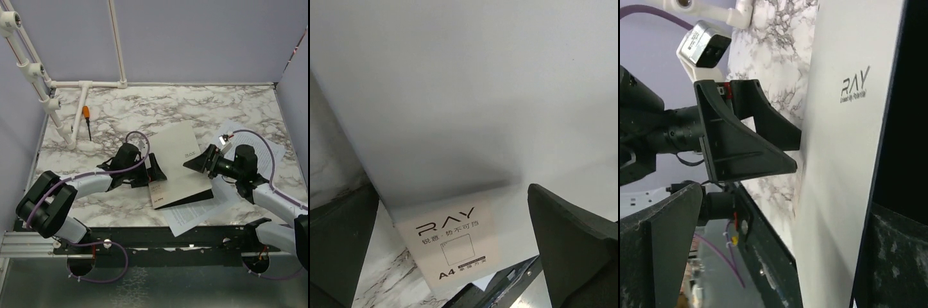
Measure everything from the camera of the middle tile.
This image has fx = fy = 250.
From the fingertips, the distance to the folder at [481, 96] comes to 5.6 centimeters.
